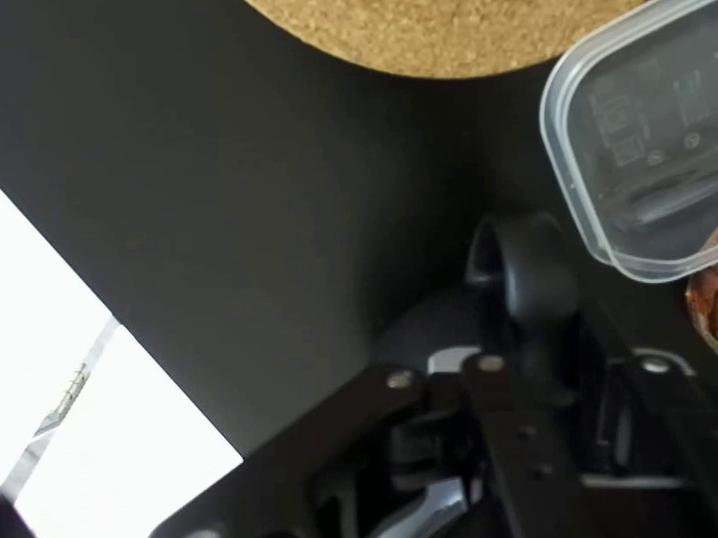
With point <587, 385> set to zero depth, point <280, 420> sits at 0.134 metres.
